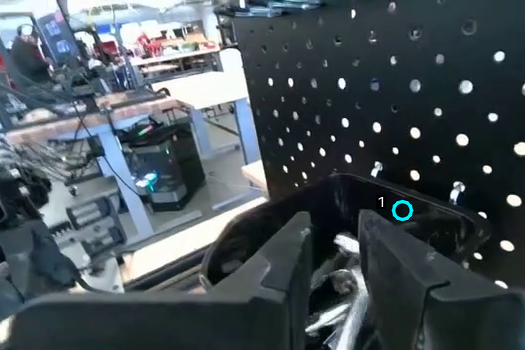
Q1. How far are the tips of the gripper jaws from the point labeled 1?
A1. The distance separating the point labeled 1 from the fingertips is 8.0 cm.

